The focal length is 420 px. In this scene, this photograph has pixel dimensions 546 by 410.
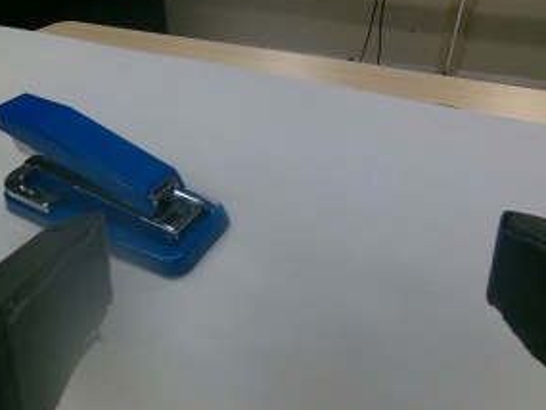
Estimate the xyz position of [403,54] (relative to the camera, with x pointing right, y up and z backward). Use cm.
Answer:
(42.2, 48.8, -135.2)

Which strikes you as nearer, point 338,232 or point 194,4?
point 338,232

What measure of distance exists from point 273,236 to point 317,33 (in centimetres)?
131.2

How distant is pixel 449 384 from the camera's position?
0.509 ft

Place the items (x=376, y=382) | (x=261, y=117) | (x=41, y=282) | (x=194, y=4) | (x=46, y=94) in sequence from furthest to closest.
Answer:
1. (x=194, y=4)
2. (x=46, y=94)
3. (x=261, y=117)
4. (x=376, y=382)
5. (x=41, y=282)

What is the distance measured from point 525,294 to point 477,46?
4.598 feet

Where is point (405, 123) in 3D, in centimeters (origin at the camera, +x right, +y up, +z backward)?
(9.2, 5.7, -29.3)

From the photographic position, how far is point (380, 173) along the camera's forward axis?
0.826 ft

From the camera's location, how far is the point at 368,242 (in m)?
0.210

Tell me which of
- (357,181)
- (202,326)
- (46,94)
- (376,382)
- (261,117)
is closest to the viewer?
(376,382)

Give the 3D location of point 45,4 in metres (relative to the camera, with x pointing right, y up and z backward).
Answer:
(-0.501, 0.441, -0.892)

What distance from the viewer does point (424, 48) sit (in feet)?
4.327

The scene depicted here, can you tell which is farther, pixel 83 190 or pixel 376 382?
pixel 83 190

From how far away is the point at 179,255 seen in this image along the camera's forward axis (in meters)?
0.194

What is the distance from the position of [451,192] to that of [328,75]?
0.214 meters

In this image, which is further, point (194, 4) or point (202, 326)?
point (194, 4)

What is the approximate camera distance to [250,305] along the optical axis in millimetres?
184

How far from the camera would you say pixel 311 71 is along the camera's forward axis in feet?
1.369

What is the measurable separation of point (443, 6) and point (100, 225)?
4.579 feet

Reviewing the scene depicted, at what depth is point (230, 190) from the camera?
246 mm

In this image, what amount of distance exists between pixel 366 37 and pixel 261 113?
3.797ft

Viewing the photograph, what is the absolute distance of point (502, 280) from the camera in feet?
0.294

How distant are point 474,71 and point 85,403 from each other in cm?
143.9
